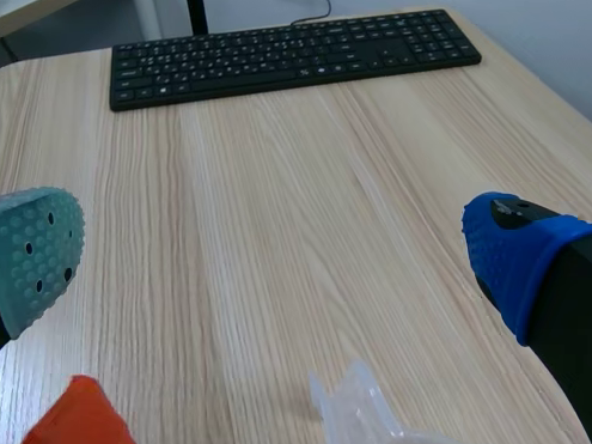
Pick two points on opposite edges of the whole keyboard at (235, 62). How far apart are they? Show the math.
Physical size ≈ 41.3 cm
Edges: (111, 79), (463, 33)
Apparent size = √((463 - 111)² + (79 - 33)²) = 355 px
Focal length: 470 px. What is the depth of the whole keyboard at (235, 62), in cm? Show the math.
Depth = focal length × physical size / apparent size = 470 × 41.3 / 355 = 54.7 cm
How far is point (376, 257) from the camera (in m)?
0.352
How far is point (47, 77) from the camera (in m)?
0.530
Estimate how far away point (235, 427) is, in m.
0.265
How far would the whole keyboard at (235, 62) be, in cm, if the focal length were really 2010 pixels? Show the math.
Depth = focal length × physical size / apparent size = 2010 × 41.3 / 355 = 233.8 cm
